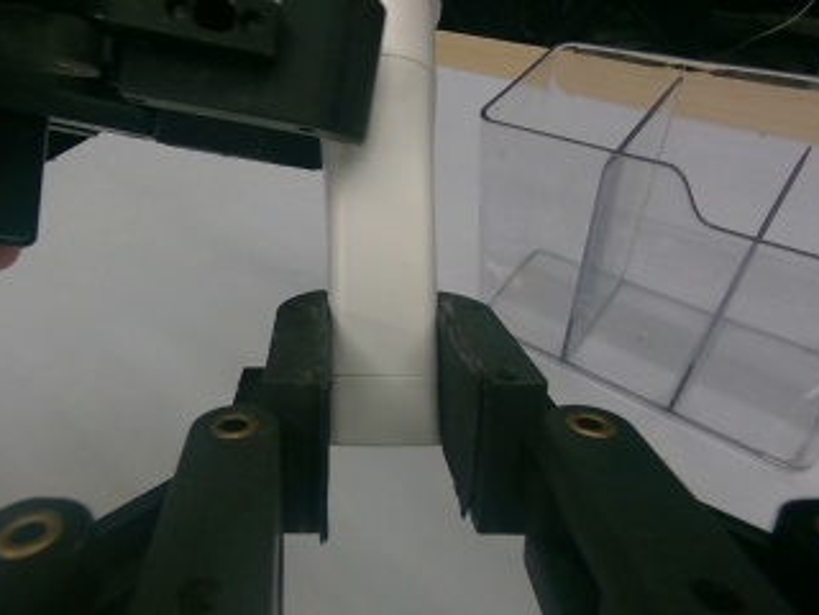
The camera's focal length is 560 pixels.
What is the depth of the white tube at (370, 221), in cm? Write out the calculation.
True size ≈ 1.7 cm
Opposite edges: (329, 222), (434, 221)
Size in pixels = sqrt((434 - 329)^2 + (222 - 221)^2) = 105 px
Distance from the camera = focal length * true size / size in pixels = 560 * 1.7 / 105 = 9.1 cm
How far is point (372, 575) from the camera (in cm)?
18.5
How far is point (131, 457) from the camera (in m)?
0.231
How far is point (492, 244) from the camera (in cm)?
21.0
